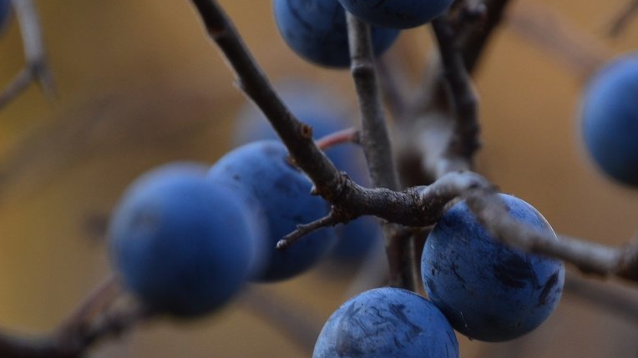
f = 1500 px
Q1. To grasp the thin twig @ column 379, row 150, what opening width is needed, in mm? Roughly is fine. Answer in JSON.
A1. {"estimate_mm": 2}

